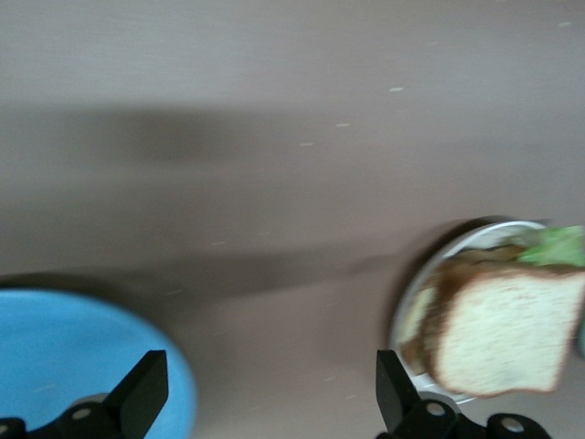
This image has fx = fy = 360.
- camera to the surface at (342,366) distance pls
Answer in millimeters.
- 328 millimeters
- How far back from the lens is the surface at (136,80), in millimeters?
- 197 millimeters
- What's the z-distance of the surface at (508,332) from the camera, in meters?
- 0.277 meters
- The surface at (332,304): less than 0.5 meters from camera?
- yes
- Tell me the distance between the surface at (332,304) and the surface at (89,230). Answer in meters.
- 0.189 meters
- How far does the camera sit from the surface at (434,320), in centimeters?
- 27.2 centimeters
